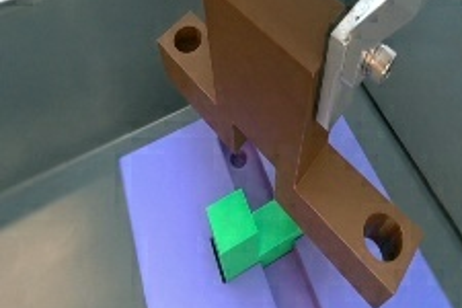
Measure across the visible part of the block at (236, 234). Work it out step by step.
True size ≈ 3.2 cm
Opposite edges: (213, 240), (257, 229)
Apparent size = sqrt((257 - 213)^2 + (240 - 229)^2) = 45 px
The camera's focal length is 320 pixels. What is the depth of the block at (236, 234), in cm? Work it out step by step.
Depth = focal length * true size / apparent size = 320 * 3.2 / 45 = 22.8 cm
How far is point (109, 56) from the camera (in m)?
0.35
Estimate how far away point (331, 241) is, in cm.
16.4
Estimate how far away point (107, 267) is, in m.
0.33
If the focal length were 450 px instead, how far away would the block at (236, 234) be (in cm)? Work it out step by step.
Depth = focal length * true size / apparent size = 450 * 3.2 / 45 = 32.0 cm
